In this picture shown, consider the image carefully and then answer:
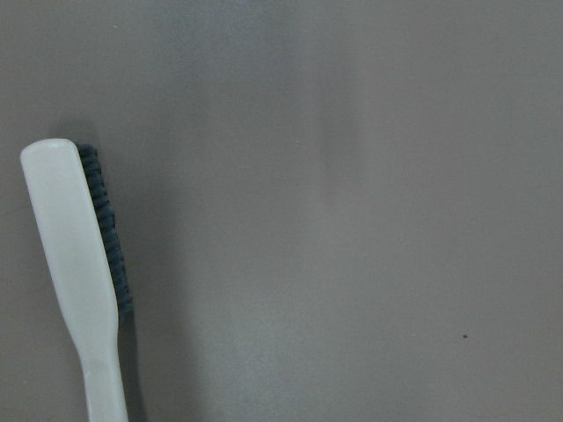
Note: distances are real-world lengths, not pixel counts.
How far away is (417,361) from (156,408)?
0.229m

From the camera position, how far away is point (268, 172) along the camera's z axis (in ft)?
1.129

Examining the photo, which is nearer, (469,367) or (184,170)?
(184,170)

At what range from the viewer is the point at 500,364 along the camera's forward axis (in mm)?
367

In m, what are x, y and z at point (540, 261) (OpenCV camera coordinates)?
(0.234, 0.047, 0.368)

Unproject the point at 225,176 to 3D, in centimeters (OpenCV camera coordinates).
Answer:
(-4.8, -2.8, 34.1)

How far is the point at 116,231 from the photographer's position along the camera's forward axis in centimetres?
33.4

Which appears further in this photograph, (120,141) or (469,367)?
(469,367)

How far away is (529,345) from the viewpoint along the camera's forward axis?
36.9 cm

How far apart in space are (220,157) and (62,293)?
0.154 metres

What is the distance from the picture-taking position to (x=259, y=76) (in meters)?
0.341

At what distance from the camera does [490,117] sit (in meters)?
0.360

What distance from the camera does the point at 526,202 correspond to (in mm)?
365

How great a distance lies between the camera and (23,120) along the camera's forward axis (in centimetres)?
32.6

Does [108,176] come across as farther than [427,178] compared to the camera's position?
No

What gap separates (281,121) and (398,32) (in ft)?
0.419

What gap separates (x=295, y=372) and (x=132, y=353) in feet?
0.452

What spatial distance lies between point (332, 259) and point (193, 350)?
14.0cm

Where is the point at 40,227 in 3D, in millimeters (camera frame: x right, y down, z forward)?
(-167, 12, 281)

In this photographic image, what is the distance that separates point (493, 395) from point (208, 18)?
0.413 metres

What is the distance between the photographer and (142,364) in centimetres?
33.9
